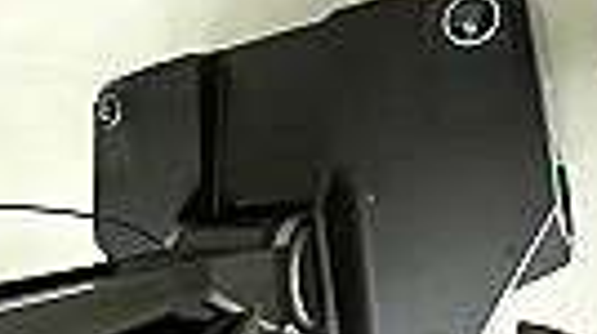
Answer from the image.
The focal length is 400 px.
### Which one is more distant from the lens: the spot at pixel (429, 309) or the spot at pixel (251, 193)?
The spot at pixel (251, 193)

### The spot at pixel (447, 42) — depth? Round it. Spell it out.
Sixteen inches

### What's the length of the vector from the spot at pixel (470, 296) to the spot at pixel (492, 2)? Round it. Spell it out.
Eleven inches

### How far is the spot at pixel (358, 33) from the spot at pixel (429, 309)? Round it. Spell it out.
Twelve inches

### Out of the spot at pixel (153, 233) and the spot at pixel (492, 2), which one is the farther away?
The spot at pixel (153, 233)

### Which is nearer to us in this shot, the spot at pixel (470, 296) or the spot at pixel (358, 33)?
The spot at pixel (470, 296)

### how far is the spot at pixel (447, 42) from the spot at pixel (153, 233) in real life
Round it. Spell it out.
Eighteen inches

